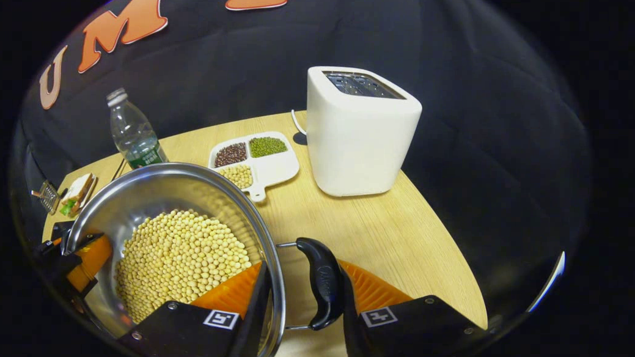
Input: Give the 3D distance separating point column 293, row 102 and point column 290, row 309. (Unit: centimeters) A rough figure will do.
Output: roughly 55 cm
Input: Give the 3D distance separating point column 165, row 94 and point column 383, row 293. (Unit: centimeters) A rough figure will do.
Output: roughly 64 cm
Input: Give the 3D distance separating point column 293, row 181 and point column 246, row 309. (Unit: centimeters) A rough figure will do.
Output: roughly 24 cm
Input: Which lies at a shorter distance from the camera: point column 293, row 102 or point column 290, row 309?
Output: point column 290, row 309
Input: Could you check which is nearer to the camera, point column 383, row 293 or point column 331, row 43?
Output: point column 383, row 293
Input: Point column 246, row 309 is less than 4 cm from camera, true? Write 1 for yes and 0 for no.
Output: 0
